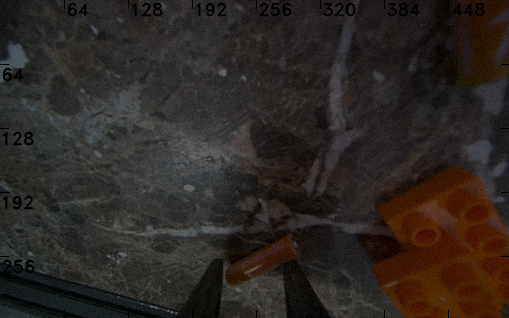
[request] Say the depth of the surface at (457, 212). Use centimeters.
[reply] Approx. 6.3 centimeters.
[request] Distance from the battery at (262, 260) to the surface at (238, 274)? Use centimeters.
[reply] Approx. 1.6 centimeters.
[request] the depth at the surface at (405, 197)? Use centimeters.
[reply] Approx. 7.3 centimeters.
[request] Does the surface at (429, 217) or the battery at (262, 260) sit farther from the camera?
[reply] The battery at (262, 260).
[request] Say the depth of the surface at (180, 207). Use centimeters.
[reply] Approx. 9.5 centimeters.
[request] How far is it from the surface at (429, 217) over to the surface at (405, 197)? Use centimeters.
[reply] Approx. 1.0 centimeters.
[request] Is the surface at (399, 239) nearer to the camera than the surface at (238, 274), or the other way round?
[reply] The surface at (399, 239).
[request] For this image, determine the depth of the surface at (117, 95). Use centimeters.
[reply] Approx. 7.8 centimeters.
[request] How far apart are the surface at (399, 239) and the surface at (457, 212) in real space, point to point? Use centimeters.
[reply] Approx. 2.0 centimeters.
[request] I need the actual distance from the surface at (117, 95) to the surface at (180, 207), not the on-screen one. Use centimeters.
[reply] Approx. 5.6 centimeters.
